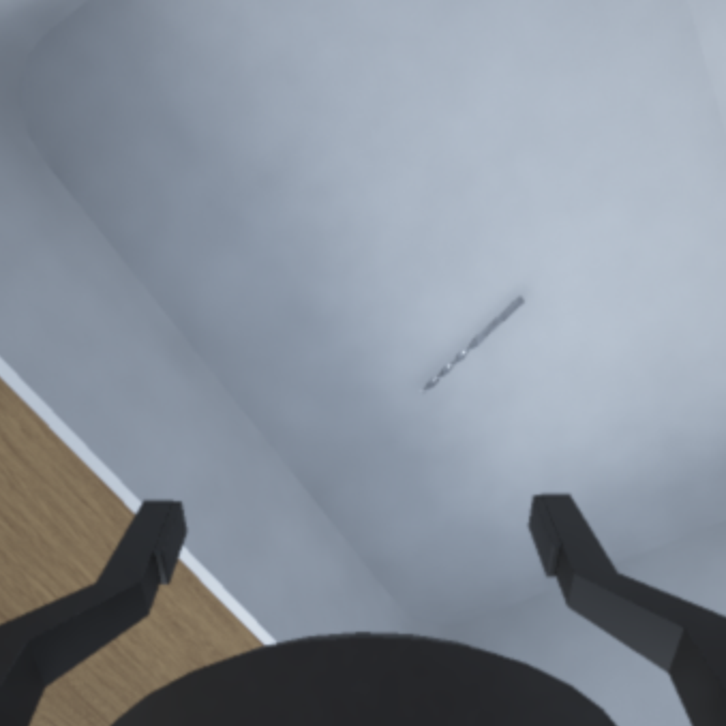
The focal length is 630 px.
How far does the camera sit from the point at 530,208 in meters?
0.23

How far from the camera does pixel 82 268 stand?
0.21 meters

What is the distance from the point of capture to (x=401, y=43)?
0.667 feet

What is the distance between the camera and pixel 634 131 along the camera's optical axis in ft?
0.70

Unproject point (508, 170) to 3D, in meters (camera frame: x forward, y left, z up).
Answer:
(0.220, -0.051, 0.067)

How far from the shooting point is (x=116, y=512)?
1310mm

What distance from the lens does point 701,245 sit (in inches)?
9.08

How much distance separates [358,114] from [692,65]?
10.9cm

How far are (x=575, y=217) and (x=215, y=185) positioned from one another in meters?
0.13

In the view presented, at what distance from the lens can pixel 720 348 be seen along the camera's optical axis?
24.9 centimetres

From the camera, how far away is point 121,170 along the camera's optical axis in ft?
0.72

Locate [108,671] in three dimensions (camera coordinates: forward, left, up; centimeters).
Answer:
(153.3, 63.4, -77.0)

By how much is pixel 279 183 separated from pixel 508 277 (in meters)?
0.09
